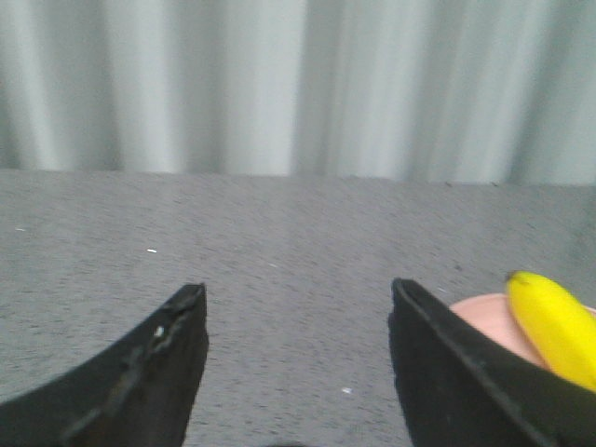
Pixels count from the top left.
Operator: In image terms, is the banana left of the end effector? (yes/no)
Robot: no
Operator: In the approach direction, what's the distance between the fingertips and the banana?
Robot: 6.5 inches ahead.
